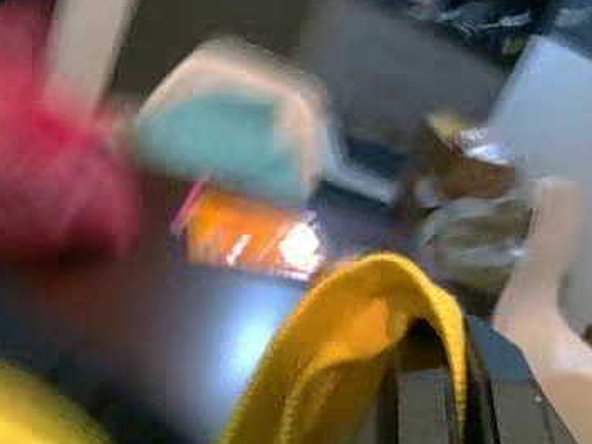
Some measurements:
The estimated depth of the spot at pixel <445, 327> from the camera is 3 inches.
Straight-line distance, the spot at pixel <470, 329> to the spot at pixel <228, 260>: 28 inches.
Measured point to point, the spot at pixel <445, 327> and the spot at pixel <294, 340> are 1 inch apart.
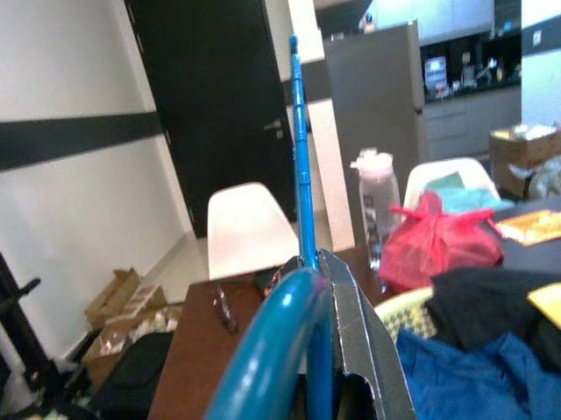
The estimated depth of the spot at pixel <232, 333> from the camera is 23 inches.
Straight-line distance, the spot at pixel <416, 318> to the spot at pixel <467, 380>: 3 inches.
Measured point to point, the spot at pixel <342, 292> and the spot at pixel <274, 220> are 48 inches apart.
